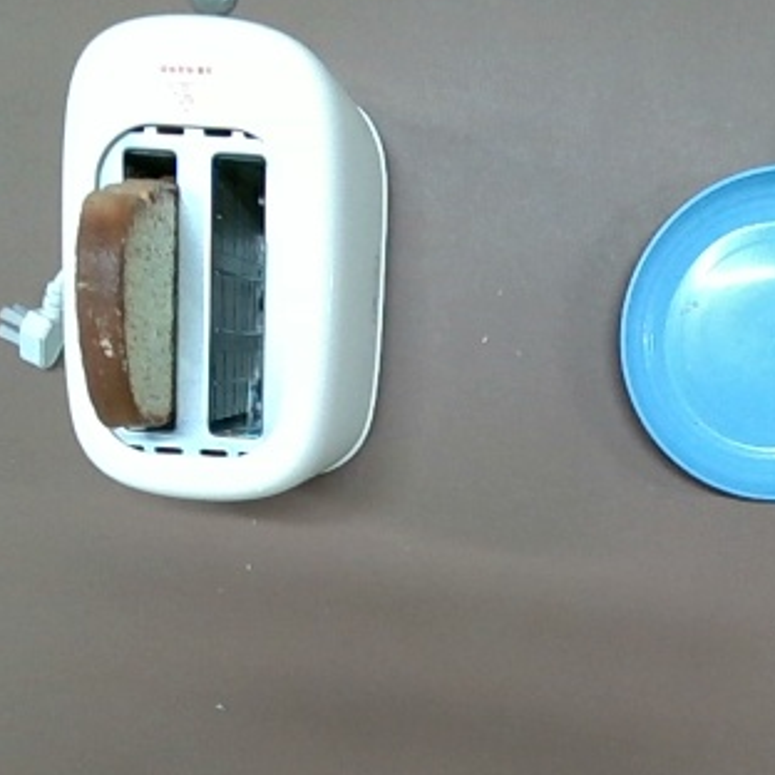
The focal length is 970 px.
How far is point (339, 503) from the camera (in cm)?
62.7
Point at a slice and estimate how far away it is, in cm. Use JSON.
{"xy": [127, 242], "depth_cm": 38.7}
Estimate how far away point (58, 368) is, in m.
0.616
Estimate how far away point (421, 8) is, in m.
0.570
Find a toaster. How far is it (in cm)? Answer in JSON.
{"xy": [219, 105], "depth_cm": 43.1}
